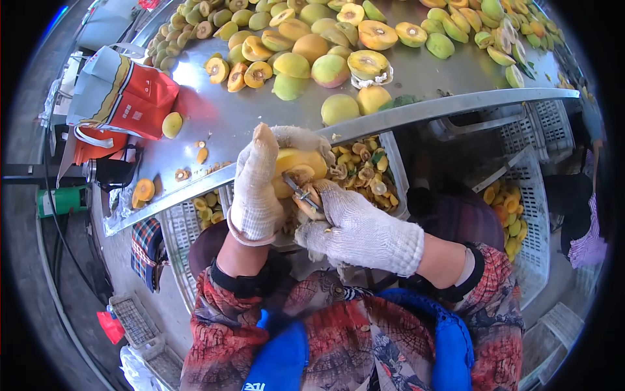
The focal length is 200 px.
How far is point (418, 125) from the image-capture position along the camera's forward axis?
1.812 ft

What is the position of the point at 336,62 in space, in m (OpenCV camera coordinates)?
(0.045, -0.206, 0.263)

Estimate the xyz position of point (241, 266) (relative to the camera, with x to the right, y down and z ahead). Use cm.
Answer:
(-7.5, 8.3, 20.7)

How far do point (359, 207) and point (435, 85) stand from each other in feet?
0.927

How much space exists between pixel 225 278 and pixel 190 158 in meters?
0.307

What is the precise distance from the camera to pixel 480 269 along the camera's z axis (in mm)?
146

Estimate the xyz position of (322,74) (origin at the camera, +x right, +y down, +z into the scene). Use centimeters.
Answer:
(2.3, -18.9, 27.5)

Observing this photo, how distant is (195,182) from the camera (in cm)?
31.9

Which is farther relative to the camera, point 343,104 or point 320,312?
point 343,104

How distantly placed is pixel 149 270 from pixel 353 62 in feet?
3.446

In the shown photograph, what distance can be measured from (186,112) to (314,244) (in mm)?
468

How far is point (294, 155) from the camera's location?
17.6 cm

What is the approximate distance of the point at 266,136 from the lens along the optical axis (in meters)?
0.141

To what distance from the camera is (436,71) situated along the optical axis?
0.838 ft

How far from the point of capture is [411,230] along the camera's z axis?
0.544ft

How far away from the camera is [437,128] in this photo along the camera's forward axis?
42.7 centimetres

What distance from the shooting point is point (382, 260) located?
160 mm

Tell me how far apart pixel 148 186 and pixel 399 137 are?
0.748 meters

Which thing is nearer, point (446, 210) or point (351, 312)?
point (351, 312)

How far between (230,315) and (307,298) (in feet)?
0.564
